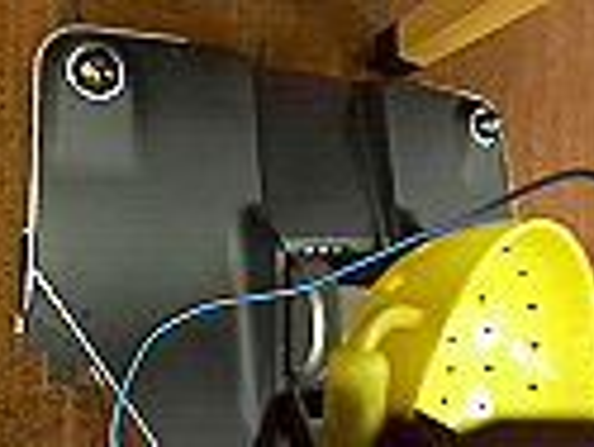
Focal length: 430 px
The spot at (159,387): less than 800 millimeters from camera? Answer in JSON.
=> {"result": true}
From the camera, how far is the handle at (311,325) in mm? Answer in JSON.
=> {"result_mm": 391}
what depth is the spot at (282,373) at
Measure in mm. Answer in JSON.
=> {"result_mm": 412}
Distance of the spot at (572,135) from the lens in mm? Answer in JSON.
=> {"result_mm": 1233}
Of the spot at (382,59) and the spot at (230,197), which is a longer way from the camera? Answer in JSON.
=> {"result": "spot at (382,59)"}
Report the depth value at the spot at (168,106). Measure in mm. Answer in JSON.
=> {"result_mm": 443}
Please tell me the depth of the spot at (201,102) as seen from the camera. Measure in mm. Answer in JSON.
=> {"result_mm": 460}
